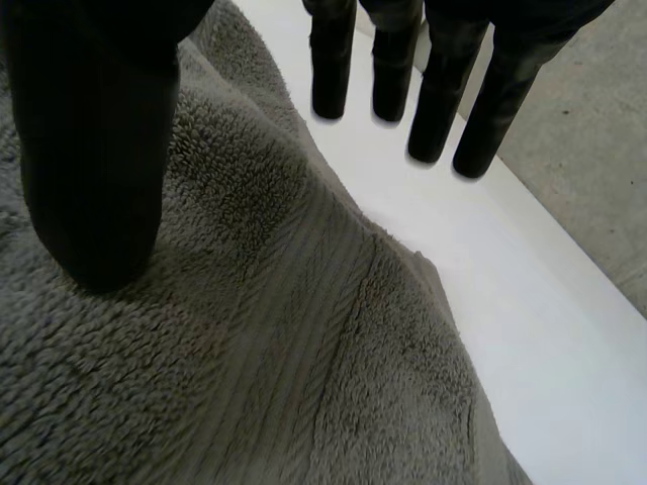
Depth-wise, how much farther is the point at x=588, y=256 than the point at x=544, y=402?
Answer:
~26.2 cm
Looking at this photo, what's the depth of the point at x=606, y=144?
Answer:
~48.2 cm
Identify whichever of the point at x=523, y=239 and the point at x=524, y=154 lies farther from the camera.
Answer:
The point at x=524, y=154
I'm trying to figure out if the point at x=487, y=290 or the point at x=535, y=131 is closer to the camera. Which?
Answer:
The point at x=487, y=290
